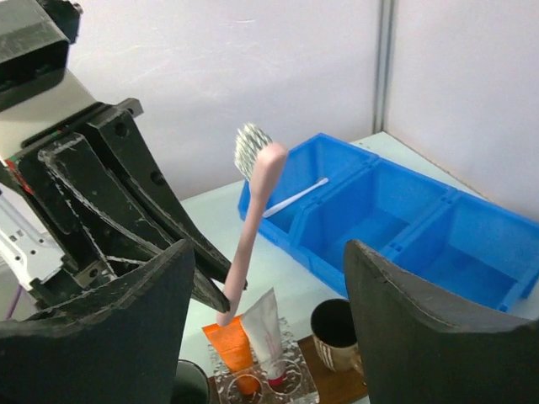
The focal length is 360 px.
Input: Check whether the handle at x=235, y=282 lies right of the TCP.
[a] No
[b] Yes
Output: [a] No
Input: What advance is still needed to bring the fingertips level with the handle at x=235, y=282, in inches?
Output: 0.3 in
